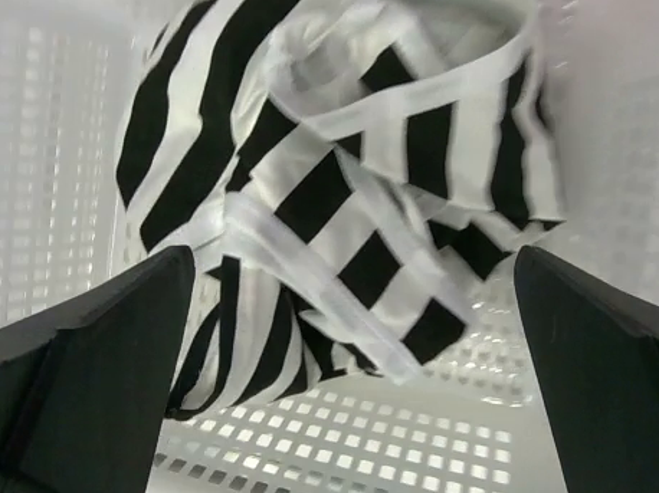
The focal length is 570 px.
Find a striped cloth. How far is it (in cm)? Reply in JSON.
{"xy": [335, 132], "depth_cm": 23.6}
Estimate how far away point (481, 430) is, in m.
0.300
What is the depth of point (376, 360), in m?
0.243
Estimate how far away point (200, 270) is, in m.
0.256
